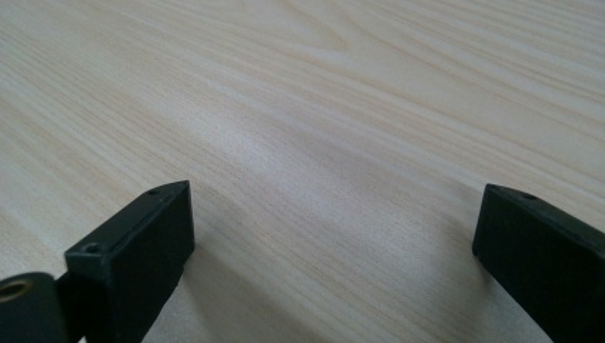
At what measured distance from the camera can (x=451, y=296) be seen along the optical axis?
94mm

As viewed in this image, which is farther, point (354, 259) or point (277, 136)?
point (277, 136)

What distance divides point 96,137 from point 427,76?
0.452 feet

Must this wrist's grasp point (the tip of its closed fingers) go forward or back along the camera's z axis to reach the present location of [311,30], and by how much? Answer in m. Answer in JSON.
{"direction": "forward", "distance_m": 0.034}

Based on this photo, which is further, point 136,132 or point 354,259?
point 136,132

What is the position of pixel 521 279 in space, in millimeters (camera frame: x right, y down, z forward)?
(51, 25, 71)

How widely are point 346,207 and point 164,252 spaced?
0.060m

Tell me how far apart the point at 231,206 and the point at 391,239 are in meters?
0.055

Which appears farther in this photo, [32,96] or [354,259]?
[32,96]

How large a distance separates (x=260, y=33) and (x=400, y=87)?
0.228ft

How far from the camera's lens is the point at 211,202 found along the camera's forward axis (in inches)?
4.24

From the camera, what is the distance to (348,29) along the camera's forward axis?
0.147 metres

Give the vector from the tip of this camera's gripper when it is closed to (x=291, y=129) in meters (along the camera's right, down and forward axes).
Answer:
(-0.013, -0.023, 0.009)

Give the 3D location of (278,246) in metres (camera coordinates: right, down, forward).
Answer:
(-0.007, 0.024, 0.101)

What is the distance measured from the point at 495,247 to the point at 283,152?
0.073m

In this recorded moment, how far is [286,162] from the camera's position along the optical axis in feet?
0.376

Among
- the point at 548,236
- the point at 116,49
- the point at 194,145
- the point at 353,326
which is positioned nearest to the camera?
the point at 548,236

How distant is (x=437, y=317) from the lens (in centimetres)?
9.1

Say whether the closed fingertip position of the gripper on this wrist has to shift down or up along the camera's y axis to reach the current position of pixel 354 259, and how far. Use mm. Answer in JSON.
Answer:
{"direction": "down", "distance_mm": 22}

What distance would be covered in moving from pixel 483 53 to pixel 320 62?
74 millimetres

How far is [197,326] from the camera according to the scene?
9.0 centimetres

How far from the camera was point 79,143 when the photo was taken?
118 mm

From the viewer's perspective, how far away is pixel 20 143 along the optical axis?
0.118m

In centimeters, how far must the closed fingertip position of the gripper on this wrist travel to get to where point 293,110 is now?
3.6

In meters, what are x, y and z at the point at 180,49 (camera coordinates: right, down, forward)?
(-0.056, -0.056, 0.141)

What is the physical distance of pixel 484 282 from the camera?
9.6cm

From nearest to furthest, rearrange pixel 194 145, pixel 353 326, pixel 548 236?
pixel 548 236 → pixel 353 326 → pixel 194 145
